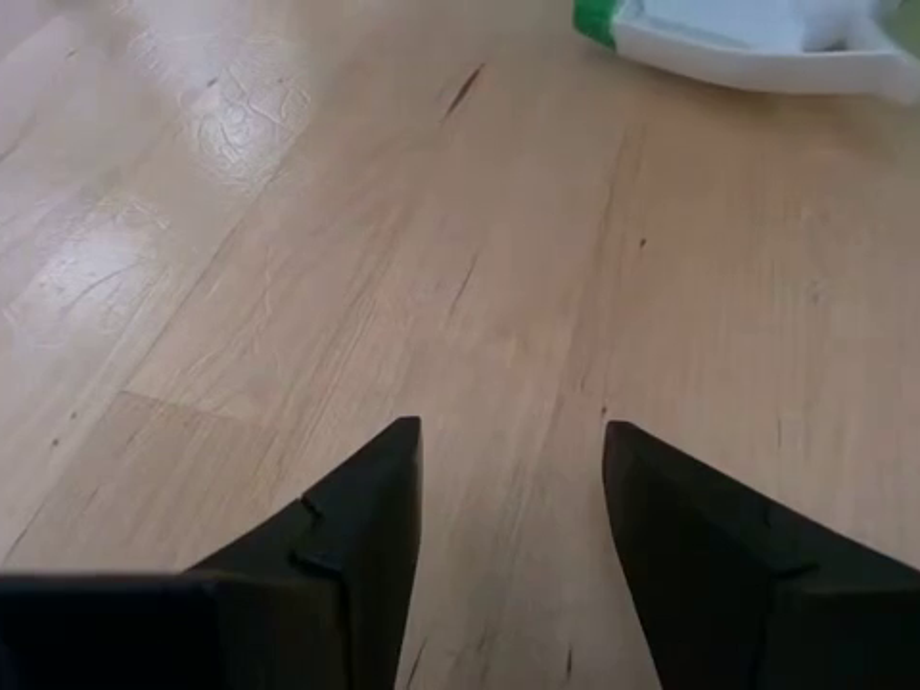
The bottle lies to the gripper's right.
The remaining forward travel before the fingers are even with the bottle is 0.086 m.
